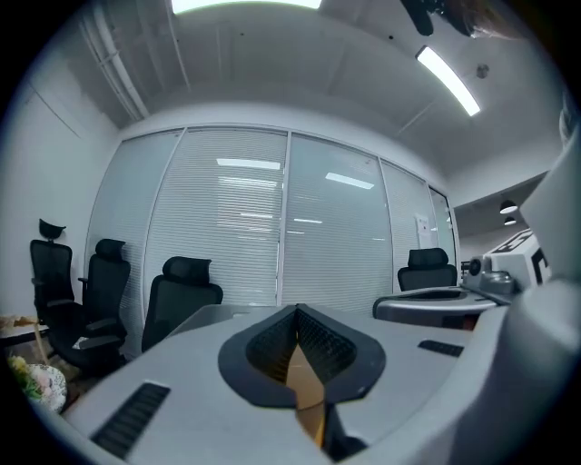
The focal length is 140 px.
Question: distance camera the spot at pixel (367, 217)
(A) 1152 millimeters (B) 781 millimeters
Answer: (A)

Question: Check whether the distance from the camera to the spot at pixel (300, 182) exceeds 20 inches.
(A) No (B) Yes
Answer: (B)

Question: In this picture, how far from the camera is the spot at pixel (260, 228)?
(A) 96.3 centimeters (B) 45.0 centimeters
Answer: (A)

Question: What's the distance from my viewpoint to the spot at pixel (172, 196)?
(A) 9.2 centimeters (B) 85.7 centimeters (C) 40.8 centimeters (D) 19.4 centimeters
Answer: (B)

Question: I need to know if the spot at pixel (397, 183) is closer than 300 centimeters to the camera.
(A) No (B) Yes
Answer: (B)

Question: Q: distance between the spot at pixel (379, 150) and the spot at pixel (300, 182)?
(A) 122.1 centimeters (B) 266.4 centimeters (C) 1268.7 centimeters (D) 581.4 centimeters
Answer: (A)

